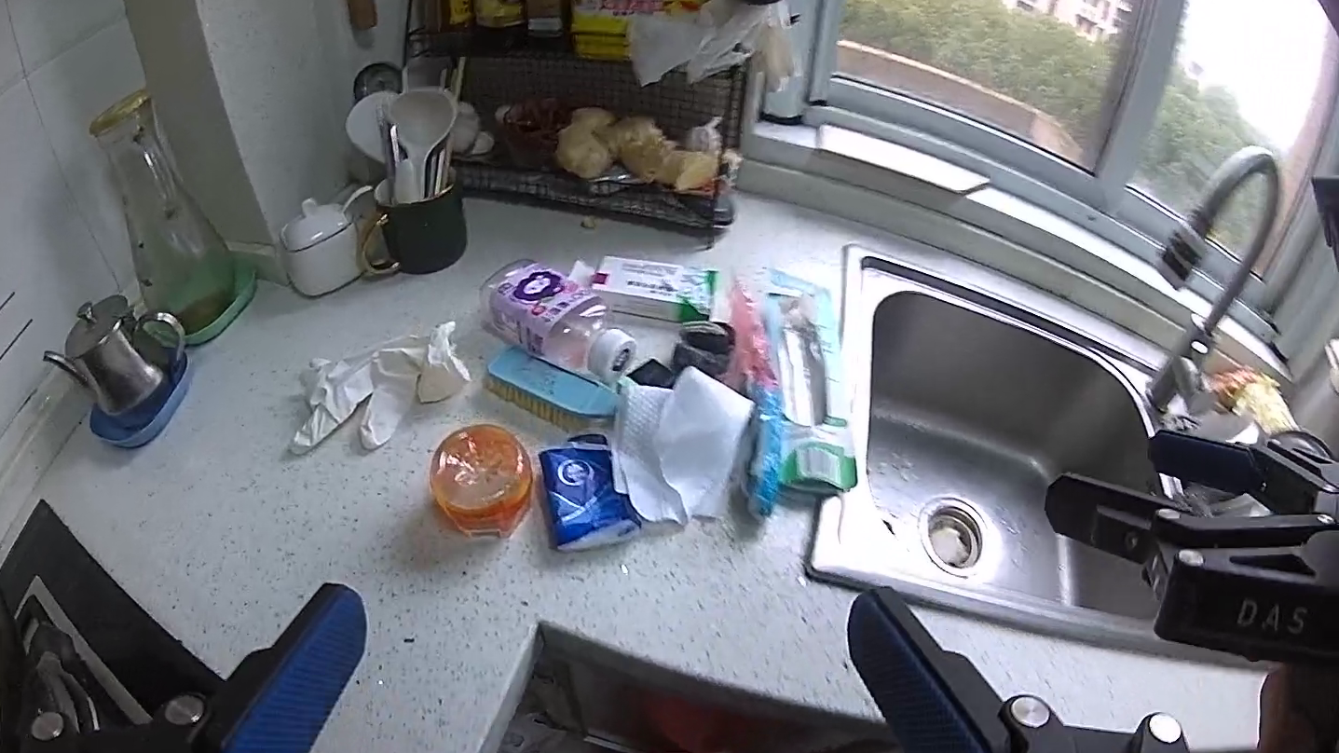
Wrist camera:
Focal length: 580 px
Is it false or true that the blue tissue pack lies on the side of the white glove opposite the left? True
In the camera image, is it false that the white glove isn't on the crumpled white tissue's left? Yes
